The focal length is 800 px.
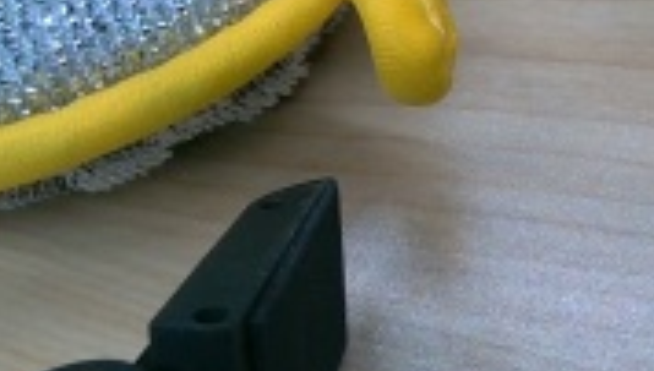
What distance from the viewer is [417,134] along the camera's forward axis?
0.416ft

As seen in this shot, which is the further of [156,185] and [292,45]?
[156,185]

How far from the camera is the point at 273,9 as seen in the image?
10.5 cm

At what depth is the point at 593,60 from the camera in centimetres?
12.7

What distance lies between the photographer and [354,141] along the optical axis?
128mm

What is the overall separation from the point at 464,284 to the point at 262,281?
47 mm

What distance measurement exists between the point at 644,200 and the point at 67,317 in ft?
0.278

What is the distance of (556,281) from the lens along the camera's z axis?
11.1 cm

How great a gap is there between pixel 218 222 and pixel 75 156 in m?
0.027

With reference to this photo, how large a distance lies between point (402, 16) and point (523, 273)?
0.142ft

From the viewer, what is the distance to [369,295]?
116mm

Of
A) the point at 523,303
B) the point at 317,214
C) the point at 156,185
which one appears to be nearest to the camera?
the point at 317,214

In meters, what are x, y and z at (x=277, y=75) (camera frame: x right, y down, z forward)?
(-0.006, -0.016, 0.119)

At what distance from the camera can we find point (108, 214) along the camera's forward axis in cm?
12.9

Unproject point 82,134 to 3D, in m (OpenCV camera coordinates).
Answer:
(-0.028, -0.006, 0.103)

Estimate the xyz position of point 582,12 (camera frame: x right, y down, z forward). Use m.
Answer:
(0.043, -0.030, 0.132)

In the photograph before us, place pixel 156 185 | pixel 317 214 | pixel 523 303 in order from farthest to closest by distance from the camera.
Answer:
1. pixel 156 185
2. pixel 523 303
3. pixel 317 214

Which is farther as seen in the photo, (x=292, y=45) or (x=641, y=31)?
(x=641, y=31)

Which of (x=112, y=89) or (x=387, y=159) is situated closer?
(x=112, y=89)

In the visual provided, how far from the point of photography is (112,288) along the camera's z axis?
0.402 ft

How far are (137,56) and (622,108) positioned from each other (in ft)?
0.234

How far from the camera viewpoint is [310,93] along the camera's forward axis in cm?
13.4

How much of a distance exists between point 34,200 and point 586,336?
0.083 m
